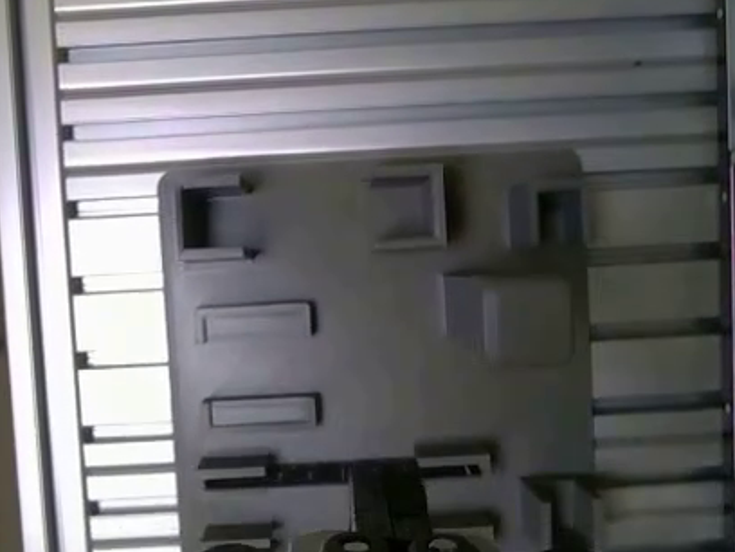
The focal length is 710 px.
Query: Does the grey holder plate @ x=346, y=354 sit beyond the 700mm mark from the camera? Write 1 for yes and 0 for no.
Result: 0
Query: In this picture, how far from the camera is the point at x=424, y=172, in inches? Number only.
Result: 13.0
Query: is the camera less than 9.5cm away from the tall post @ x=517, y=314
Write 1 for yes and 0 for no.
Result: 0
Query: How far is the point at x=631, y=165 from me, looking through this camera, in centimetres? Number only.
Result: 37.8
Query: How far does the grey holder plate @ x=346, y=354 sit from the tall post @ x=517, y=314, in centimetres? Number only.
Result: 14.8
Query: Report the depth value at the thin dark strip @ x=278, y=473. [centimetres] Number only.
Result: 35.7
